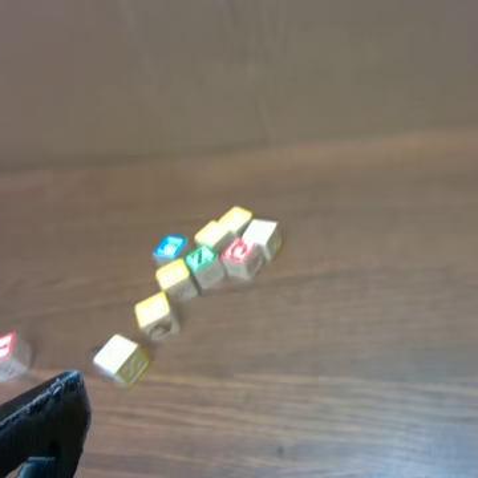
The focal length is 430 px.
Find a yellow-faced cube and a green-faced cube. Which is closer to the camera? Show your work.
Yellow-faced cube: pixel (121, 360), depth ≈ 37.4 cm
Green-faced cube: pixel (205, 264), depth ≈ 44.0 cm
Compare the depths: 37.4 < 44.0
Answer: yellow-faced cube
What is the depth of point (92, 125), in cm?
67.5
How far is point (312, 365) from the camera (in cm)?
36.7
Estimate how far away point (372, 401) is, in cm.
33.5
